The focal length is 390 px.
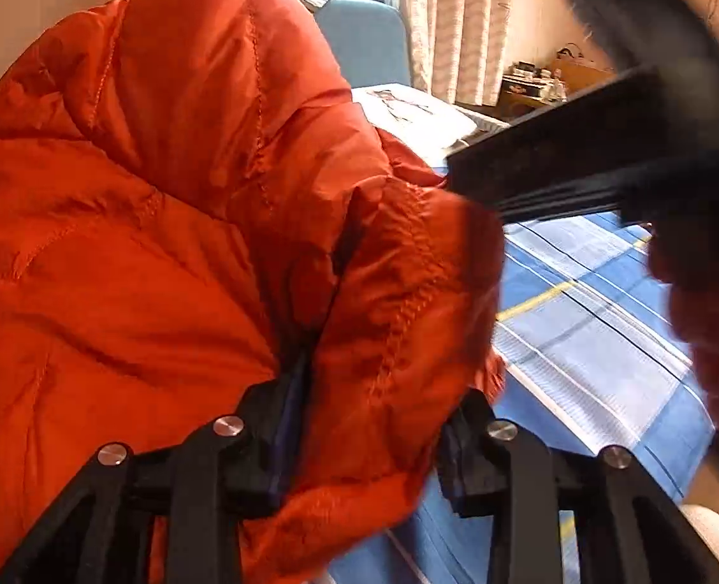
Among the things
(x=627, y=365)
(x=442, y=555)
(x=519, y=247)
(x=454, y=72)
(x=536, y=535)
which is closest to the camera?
(x=536, y=535)

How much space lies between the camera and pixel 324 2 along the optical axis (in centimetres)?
96.9

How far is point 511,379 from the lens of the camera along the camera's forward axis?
264mm

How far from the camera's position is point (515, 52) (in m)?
1.705

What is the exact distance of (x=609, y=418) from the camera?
0.230 metres

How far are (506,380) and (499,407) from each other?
0.026m

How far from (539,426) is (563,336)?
10.6 centimetres

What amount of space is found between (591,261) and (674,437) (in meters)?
0.251

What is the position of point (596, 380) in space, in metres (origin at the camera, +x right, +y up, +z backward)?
(0.184, -0.073, -0.260)

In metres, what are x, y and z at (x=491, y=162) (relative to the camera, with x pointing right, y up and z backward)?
(0.034, 0.032, -0.091)

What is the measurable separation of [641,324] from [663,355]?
0.046 metres

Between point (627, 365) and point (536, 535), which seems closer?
point (536, 535)

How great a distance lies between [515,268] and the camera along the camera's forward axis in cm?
38.6

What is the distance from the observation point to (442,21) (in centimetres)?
122.7

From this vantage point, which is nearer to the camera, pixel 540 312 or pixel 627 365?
pixel 627 365

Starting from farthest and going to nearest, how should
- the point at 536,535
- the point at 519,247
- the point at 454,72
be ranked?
the point at 454,72, the point at 519,247, the point at 536,535

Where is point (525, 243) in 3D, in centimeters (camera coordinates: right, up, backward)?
(19.6, 5.4, -43.1)

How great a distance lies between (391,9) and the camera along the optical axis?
3.674ft

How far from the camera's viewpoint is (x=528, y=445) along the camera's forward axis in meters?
0.076

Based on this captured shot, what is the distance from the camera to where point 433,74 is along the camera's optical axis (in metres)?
1.360

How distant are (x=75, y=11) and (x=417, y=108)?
1.153 meters

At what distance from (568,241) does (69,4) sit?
1.482 metres

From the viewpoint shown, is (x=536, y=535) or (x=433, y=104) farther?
(x=433, y=104)
